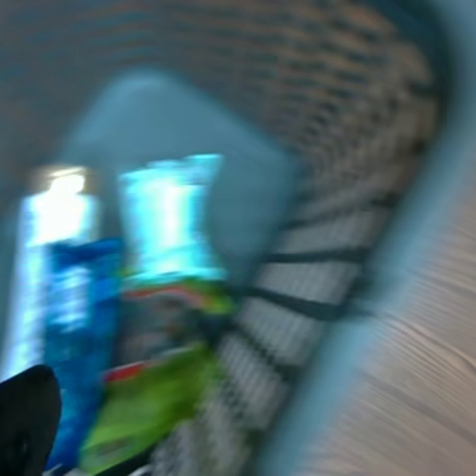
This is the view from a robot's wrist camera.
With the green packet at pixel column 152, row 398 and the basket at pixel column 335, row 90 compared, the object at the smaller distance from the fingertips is the basket.
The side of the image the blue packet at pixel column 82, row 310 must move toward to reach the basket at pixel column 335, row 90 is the right.
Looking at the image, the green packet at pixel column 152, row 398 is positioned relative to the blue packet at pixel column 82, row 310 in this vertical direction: down.
